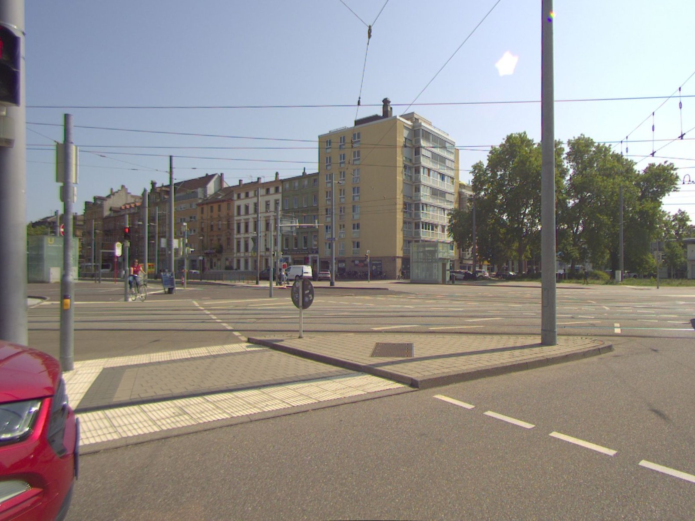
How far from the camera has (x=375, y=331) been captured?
9099mm

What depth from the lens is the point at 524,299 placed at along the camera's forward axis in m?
18.6

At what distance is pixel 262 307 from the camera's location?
1468cm

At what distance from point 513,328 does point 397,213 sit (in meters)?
53.1

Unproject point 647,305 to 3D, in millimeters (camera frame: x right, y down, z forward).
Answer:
(11161, 1601, 15279)

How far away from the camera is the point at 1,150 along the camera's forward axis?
3719 millimetres

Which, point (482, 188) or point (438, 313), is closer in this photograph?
point (438, 313)

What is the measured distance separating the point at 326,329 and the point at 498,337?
3.72 m

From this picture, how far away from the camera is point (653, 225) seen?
185 ft

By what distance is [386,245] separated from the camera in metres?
62.1

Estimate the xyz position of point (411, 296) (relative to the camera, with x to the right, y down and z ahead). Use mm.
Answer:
(3041, 1651, 20279)

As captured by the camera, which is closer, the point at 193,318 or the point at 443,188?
the point at 193,318

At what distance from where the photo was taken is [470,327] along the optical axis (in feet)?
31.7

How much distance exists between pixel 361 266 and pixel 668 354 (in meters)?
58.5

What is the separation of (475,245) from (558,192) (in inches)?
490

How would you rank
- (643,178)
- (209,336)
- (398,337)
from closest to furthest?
(398,337) < (209,336) < (643,178)

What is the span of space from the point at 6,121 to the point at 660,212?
2945 inches

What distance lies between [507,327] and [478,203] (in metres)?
52.9

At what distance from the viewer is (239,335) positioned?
350 inches

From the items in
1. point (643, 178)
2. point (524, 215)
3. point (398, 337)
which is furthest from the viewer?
point (643, 178)

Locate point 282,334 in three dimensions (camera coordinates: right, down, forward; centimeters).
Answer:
(-125, 139, 842)

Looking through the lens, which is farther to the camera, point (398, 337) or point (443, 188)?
point (443, 188)

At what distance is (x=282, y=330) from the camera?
9.57 m
